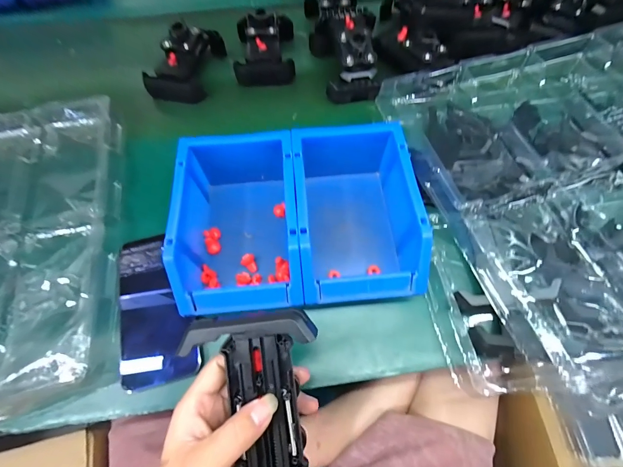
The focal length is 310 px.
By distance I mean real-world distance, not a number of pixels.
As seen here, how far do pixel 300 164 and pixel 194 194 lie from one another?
12.2cm

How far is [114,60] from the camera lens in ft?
2.293

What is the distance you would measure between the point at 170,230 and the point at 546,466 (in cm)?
57.5

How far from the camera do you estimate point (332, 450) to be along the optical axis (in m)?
0.474

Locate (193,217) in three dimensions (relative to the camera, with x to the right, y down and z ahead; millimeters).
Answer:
(-126, -17, 327)

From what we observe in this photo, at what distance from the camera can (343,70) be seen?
44.1cm

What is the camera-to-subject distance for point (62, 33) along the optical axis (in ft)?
1.803

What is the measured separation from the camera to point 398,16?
0.572m

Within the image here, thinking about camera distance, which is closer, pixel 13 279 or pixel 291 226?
pixel 291 226

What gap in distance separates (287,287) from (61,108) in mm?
445

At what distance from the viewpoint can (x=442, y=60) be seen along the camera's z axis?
0.452m

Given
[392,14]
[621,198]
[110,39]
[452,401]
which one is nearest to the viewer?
[621,198]

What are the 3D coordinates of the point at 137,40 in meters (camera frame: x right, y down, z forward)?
(-0.444, -0.493, 0.782)

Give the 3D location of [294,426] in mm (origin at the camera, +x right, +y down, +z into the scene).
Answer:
(-12, 139, 222)

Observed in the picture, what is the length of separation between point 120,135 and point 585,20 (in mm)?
732

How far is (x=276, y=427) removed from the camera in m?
0.220

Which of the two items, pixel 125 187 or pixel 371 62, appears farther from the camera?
pixel 371 62

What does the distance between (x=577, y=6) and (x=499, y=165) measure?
38.9 centimetres

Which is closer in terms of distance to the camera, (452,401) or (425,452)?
(425,452)

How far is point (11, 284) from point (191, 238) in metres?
0.213

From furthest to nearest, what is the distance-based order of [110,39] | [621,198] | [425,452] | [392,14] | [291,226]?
[110,39] → [392,14] → [425,452] → [621,198] → [291,226]

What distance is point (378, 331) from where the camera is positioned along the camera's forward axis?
323 millimetres

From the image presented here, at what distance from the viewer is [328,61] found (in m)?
0.496
